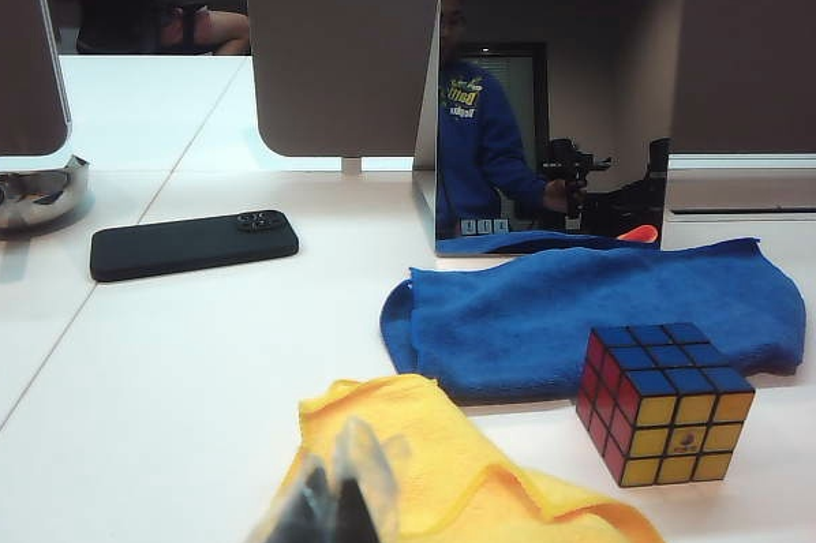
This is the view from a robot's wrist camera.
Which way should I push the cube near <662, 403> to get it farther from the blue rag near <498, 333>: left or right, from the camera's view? Right.
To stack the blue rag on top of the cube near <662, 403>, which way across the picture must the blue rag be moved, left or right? Right.
